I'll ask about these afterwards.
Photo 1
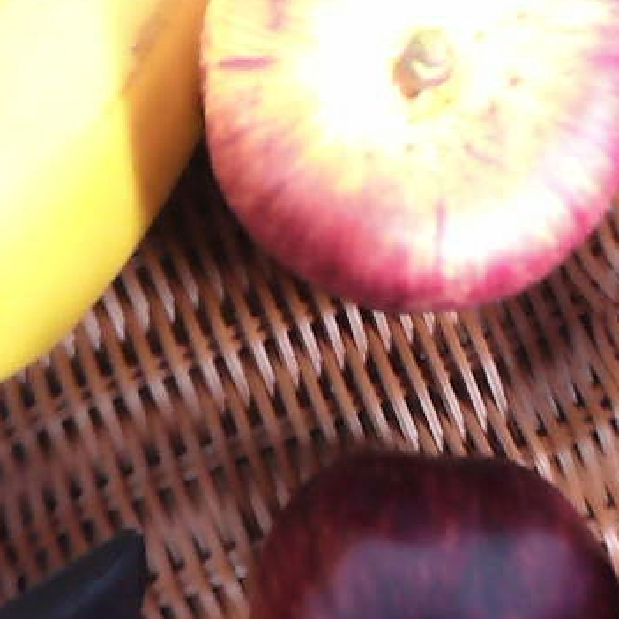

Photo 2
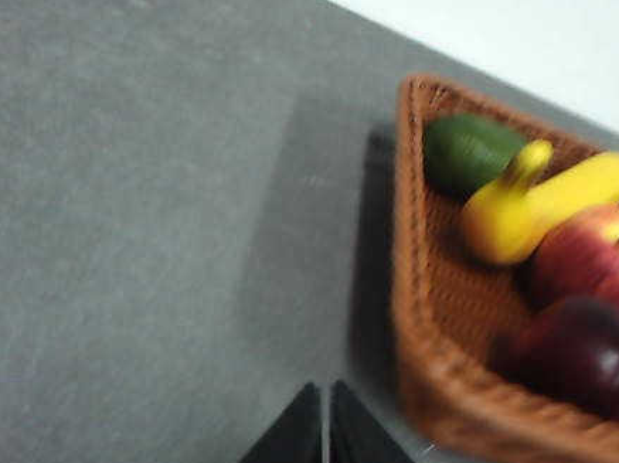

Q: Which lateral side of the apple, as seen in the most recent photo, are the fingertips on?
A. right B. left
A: B.
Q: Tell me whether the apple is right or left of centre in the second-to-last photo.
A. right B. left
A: A.
